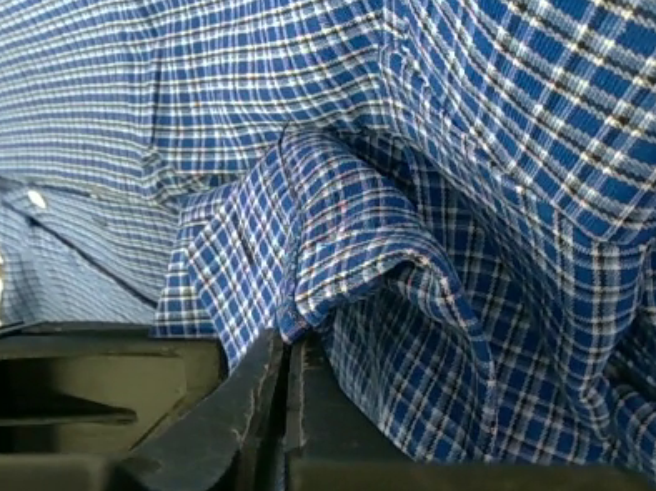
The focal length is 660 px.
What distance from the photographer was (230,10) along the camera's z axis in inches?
6.99

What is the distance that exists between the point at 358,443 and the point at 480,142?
5.8 centimetres

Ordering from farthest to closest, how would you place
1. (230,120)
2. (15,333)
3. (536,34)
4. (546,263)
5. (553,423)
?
(15,333) → (230,120) → (553,423) → (546,263) → (536,34)

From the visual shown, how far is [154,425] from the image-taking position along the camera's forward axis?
19.7cm

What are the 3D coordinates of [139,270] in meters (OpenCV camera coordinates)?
(-0.099, 0.013, 0.339)

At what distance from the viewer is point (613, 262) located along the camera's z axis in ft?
0.341

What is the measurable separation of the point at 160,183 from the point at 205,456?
0.572 ft

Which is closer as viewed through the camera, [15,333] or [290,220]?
[290,220]

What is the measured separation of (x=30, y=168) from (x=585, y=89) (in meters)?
0.333

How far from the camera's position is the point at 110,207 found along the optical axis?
0.328 meters

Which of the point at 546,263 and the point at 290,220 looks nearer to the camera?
the point at 546,263

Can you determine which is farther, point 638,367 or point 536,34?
point 638,367

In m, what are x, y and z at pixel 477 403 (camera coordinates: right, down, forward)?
(0.033, 0.035, 0.144)

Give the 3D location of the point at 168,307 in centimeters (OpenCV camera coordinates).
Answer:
(-5.0, 1.9, 20.3)

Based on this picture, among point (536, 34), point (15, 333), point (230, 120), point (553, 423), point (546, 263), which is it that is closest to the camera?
point (536, 34)

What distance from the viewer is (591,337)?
0.397 feet

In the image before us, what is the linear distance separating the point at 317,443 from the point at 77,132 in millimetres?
253

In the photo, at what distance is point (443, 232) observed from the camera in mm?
157

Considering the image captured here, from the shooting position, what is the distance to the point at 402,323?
0.155 meters

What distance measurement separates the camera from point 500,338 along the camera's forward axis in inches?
6.09

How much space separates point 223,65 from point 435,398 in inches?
4.23

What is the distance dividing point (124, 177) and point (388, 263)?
0.549 feet

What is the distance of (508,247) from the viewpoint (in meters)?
0.136
